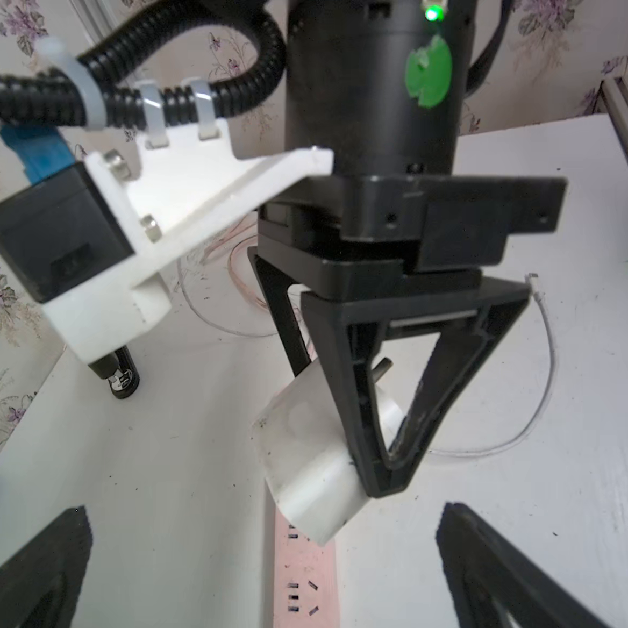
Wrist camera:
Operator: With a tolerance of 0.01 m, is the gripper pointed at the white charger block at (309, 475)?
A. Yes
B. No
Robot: B. No
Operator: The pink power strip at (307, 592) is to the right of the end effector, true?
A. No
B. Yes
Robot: B. Yes
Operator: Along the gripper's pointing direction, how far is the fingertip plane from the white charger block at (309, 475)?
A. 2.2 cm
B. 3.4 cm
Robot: B. 3.4 cm
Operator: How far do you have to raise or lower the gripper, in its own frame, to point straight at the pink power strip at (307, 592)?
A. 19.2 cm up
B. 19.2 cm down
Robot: B. 19.2 cm down
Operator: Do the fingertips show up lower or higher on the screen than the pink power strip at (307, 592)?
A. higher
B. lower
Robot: A. higher
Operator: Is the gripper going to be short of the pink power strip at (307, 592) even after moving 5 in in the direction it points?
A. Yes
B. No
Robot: B. No
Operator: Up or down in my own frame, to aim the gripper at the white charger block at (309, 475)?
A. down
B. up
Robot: A. down
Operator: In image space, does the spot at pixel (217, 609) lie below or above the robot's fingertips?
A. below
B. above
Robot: A. below
